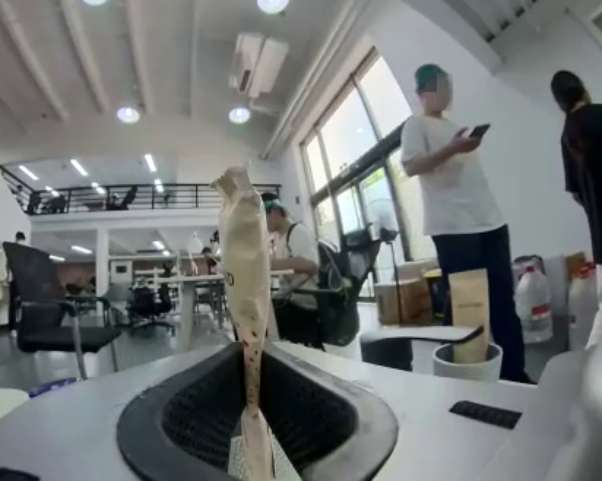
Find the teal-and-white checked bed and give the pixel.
not found

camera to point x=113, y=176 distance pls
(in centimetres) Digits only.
467

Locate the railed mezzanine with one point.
x=116, y=201

